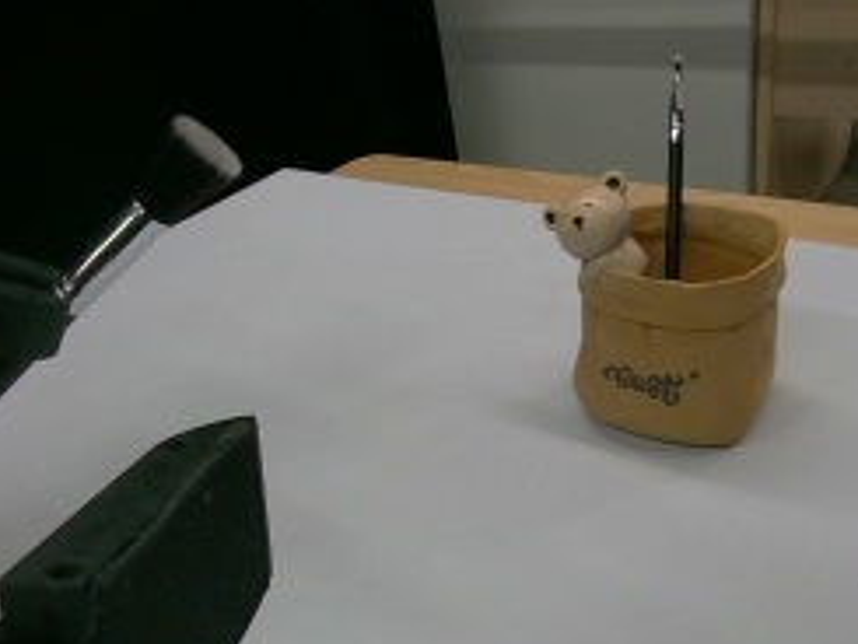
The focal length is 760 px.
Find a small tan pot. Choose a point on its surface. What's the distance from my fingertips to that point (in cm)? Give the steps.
Where the fingertips would meet: pixel (566, 464), depth ≈ 11.2 cm
Small tan pot: pixel (674, 365), depth ≈ 28.3 cm
Forward = object depth − fingertip depth = 28.3 − 11.2 = 17.1 cm
Right of the fingertips ≈ 5.4 cm
Down from the fingertips ≈ -2.4 cm
Total distance = √(forward² + right² + down²) = √(17.1² + 5.4² + (-2.4)²) = 18.1 cm
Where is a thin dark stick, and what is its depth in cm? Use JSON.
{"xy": [674, 166], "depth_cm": 30.9}
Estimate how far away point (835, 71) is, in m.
1.329
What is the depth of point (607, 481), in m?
0.302
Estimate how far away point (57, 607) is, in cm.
6.1
